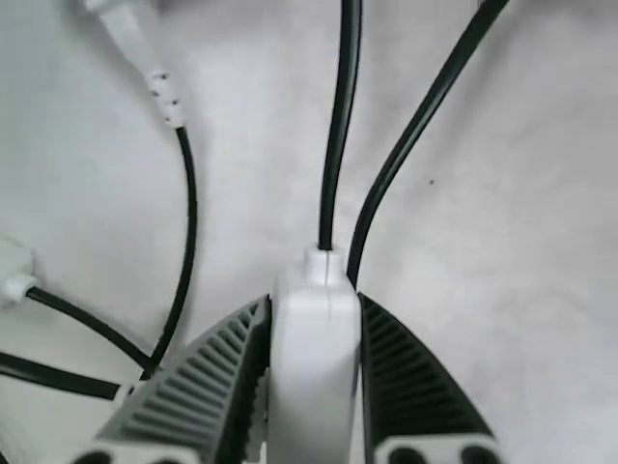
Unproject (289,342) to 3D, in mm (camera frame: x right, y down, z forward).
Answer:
(-3, 27, 105)

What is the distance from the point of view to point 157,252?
0.481 feet

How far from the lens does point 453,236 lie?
13.9 centimetres

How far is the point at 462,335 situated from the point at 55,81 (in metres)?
0.152

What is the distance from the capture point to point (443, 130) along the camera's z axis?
12.6cm

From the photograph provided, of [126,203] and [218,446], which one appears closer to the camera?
[218,446]

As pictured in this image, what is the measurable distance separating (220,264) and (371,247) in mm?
50

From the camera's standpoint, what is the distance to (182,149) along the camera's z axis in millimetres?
132

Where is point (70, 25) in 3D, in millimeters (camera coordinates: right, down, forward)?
(-64, -56, 120)

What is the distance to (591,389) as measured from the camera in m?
0.159

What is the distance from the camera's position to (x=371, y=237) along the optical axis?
140mm

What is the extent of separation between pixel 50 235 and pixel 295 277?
9.0cm

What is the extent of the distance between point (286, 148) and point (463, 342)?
0.091 metres

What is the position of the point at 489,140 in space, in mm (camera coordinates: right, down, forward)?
(54, -25, 127)

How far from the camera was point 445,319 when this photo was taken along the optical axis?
0.150 m

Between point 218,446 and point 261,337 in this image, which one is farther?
point 261,337

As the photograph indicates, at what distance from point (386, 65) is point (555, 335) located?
0.355 ft

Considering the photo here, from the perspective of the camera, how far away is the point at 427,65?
0.120 metres

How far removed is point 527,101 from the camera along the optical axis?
12.2 cm

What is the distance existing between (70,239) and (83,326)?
0.117ft
